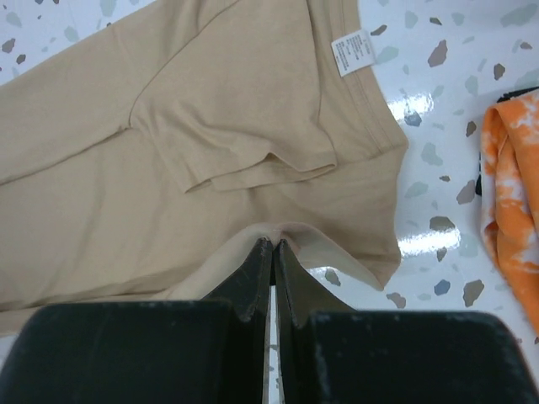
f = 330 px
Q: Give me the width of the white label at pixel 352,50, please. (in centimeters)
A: Side to side, the width of the white label at pixel 352,50 is about 3.2 centimeters.
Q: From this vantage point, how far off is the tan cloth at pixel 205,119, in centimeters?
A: From the viewpoint of this photo, the tan cloth at pixel 205,119 is 32.4 centimeters away.
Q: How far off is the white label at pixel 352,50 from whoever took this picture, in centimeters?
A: The range from the camera to the white label at pixel 352,50 is 28.8 centimeters.
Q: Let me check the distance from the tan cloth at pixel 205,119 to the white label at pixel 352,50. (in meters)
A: The 3D distance between the tan cloth at pixel 205,119 and the white label at pixel 352,50 comes to 0.150 meters.
